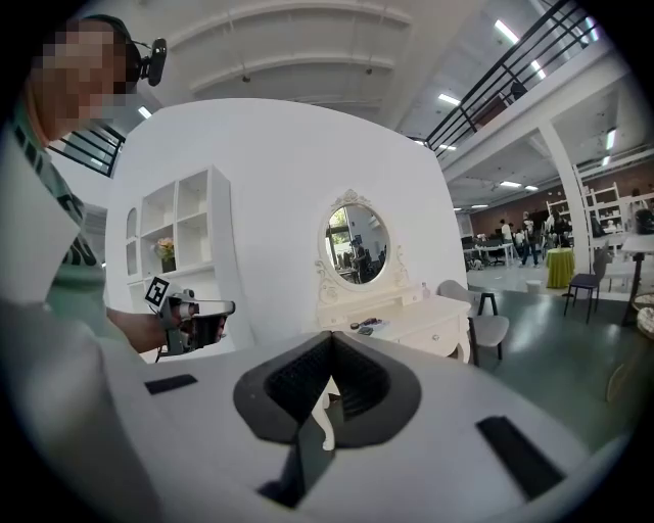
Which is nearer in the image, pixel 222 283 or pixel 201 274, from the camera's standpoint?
pixel 222 283

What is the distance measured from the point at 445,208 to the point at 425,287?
2.566ft

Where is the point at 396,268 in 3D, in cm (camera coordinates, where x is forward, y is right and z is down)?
(108.5, 49.2, 7.1)

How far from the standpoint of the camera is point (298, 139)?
1.075 metres

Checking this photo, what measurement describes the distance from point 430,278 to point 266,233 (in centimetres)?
131.9

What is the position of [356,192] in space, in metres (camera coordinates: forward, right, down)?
(1.069, 0.189, -0.481)

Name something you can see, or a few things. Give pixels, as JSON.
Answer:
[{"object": "chair", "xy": [479, 312]}, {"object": "white shelves", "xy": [181, 230]}]

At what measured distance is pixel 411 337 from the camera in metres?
0.655

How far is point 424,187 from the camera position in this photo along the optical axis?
3.858ft

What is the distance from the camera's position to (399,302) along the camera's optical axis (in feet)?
3.318

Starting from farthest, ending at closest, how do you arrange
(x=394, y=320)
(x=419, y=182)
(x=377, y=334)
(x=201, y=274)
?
(x=419, y=182) → (x=201, y=274) → (x=394, y=320) → (x=377, y=334)

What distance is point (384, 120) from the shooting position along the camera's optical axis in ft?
10.153

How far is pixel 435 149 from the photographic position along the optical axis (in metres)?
2.922

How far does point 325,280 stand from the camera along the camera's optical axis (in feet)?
3.393

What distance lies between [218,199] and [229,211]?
0.520ft

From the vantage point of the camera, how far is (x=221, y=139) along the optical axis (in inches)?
39.86

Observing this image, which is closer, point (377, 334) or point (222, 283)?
point (377, 334)

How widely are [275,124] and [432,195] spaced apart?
1.537m
